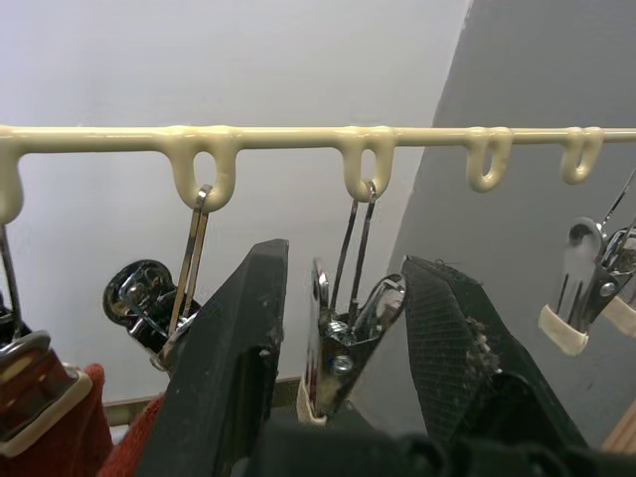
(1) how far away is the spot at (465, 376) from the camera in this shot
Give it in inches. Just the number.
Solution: 3
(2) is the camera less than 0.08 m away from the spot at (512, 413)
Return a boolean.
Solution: True
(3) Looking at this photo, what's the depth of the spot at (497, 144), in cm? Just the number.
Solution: 15
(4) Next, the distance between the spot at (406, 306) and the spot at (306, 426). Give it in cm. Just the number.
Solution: 6
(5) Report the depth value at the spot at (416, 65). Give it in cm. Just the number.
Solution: 80
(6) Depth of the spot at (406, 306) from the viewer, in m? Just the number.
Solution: 0.11
